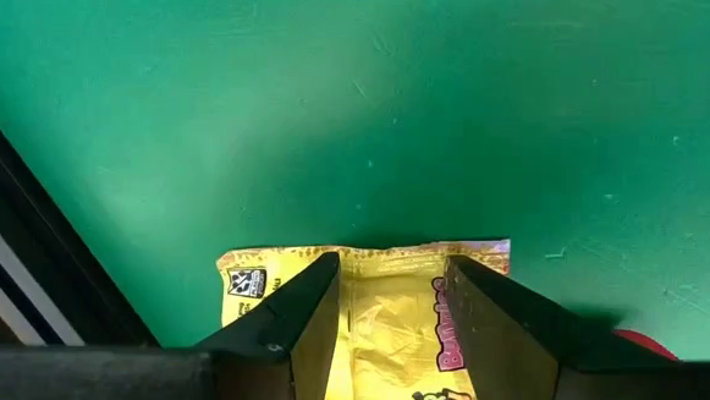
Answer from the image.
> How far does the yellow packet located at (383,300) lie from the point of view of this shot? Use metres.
~0.107 metres.
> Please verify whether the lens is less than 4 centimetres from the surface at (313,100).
Nope.
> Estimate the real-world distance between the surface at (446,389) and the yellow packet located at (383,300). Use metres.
~0.031 metres.
